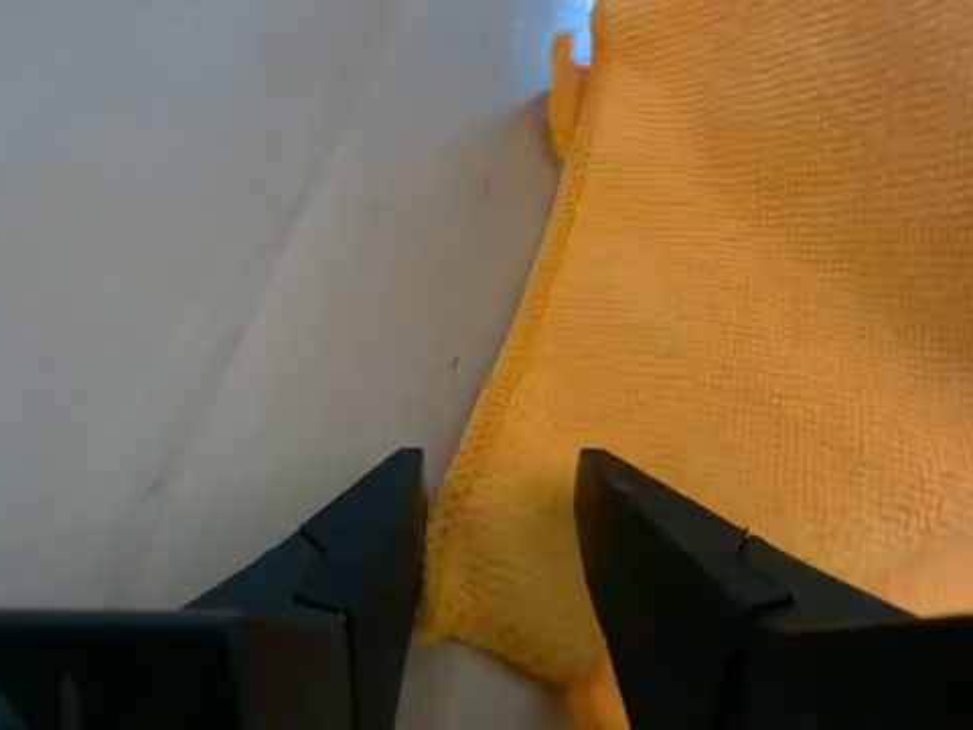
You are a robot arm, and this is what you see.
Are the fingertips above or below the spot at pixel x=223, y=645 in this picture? The fingertips appear above the spot at pixel x=223, y=645 in the picture.
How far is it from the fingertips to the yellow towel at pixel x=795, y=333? Around 6.2 cm, I'd say.
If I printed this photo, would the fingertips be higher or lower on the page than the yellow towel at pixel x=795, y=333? The fingertips are lower in the photo.
